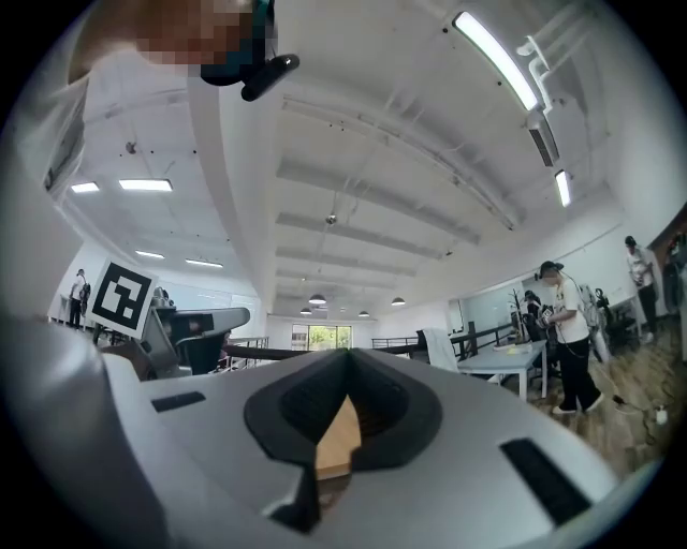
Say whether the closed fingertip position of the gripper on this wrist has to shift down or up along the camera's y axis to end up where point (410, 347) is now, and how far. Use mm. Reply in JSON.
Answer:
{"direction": "down", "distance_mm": 699}

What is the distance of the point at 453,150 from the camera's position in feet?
5.890

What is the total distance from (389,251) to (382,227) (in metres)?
1.303

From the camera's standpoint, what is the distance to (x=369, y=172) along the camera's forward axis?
8.161ft

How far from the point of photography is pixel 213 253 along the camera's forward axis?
4731 mm

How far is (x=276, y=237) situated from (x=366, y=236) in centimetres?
254.2

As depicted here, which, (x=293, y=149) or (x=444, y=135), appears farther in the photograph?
(x=293, y=149)

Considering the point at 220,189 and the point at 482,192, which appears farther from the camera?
the point at 482,192

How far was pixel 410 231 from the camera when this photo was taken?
4.218 metres

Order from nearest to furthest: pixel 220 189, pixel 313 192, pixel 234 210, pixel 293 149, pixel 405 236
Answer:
pixel 220 189, pixel 234 210, pixel 293 149, pixel 313 192, pixel 405 236

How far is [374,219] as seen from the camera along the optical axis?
377.4cm

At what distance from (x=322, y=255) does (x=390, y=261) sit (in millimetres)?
2479

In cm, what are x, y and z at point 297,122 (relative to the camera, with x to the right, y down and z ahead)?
(-65.2, -197.4, 166.3)

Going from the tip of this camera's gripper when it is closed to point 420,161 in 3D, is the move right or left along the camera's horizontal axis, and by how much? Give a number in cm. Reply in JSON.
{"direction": "right", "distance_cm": 110.5}

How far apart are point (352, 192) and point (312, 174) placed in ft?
2.567

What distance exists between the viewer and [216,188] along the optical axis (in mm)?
1020

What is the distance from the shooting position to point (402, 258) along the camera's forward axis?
5.738 metres

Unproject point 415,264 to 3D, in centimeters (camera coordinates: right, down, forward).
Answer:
(276.4, -25.9, 619.5)

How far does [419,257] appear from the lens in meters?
5.643

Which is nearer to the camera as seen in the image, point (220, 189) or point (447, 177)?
point (220, 189)

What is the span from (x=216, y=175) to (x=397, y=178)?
2681 mm

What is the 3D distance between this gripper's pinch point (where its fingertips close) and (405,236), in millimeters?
4777

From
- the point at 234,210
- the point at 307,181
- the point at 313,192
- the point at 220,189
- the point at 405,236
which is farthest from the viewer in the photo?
the point at 405,236

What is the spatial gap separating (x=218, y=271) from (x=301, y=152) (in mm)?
5006

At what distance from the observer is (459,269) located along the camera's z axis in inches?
193.30

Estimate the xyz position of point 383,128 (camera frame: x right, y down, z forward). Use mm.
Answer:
(451, -1751, 1582)

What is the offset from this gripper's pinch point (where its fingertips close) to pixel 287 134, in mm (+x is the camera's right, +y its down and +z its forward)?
(-832, -1972, 1701)
